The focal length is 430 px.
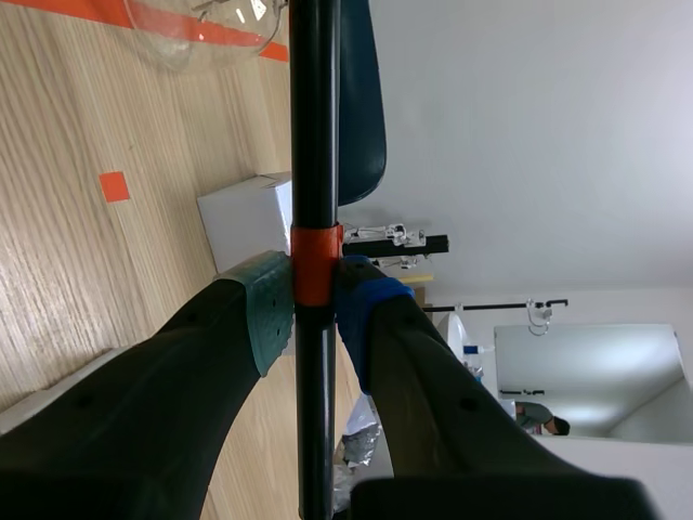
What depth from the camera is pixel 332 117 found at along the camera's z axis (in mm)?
109

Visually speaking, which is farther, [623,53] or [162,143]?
[623,53]

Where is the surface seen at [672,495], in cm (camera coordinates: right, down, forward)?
(156.0, 116.2, 204.2)

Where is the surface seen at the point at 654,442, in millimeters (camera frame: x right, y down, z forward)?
(1583, 972, 2195)

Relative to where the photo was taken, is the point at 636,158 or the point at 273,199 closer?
the point at 273,199

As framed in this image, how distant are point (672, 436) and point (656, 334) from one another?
0.524 m

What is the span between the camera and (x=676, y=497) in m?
2.035

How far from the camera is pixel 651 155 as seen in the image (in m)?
1.564

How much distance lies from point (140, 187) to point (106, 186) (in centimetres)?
2.8

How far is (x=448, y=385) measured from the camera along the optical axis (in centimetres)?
7.0

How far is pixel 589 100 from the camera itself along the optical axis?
1.392 metres

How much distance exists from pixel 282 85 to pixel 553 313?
2435 mm

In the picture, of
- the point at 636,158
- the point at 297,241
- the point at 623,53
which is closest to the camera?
the point at 297,241

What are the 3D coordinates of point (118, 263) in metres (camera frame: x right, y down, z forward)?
(-0.156, 0.004, 0.280)

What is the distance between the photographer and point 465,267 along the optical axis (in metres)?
2.426

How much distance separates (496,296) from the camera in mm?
2643

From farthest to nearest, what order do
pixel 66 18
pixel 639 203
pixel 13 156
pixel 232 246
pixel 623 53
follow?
pixel 639 203 → pixel 623 53 → pixel 232 246 → pixel 66 18 → pixel 13 156

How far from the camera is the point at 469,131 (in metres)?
1.566

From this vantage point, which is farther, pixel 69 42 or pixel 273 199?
pixel 273 199

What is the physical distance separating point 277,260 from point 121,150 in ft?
0.756

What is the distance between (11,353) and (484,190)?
1.810 meters

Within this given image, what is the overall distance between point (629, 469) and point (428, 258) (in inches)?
58.72

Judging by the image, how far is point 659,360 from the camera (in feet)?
7.712
